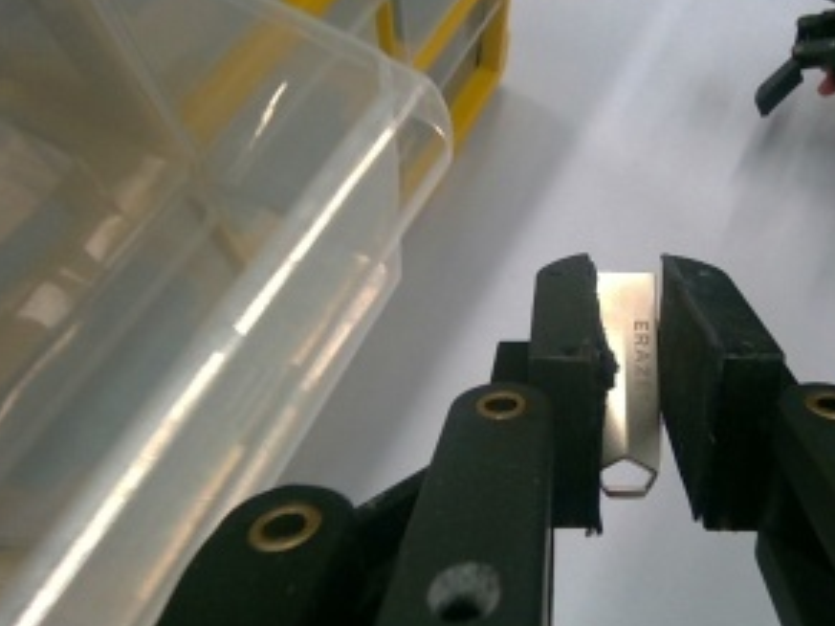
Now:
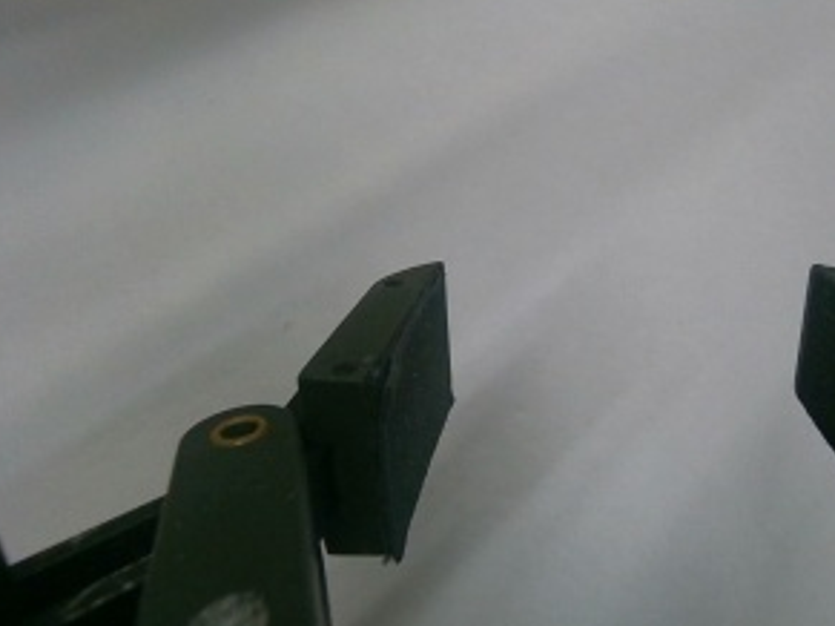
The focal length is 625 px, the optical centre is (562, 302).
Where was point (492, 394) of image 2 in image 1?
[557, 577]
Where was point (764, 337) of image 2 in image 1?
[658, 503]
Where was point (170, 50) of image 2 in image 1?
[364, 468]
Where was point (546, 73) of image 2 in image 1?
hidden
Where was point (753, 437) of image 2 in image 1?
[663, 554]
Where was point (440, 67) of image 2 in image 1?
hidden
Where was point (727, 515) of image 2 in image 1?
[659, 592]
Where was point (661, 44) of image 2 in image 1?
hidden
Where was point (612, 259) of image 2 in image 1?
hidden
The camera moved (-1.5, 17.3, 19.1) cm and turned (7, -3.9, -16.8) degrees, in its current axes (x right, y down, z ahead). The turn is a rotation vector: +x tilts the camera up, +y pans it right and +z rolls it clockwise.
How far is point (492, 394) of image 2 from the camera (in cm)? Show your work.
Same point in image 1: (557, 577)
Lens distortion: small
Without the rotation = (557, 577) rotated by (-7, 3.9, 16.8) degrees = (504, 664)
Parallax in y = 664 - 394 = 270 px
Pixels from centre = 664 - 302 = 362 px
Depth = (focal length · move down - pixels from centre · move ahead) / parallax = (625 · 17.3 - 362 · 19.1) / 270 = (10812.5 - 6914.2) / 270 = 3898.3 / 270 = 14.4 cm
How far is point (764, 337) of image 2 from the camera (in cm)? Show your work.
Same point in image 1: (658, 503)
Lens distortion: small
Without the rotation = (658, 503) rotated by (-7, 3.9, 16.8) degrees = (630, 620)
Parallax in y = 620 - 337 = 283 px
Pixels from centre = 620 - 302 = 318 px
Depth = (focal length · move down - pixels from centre · move ahead) / parallax = (625 · 17.3 - 318 · 19.1) / 283 = (10812.5 - 6073.8) / 283 = 4738.7 / 283 = 16.7 cm
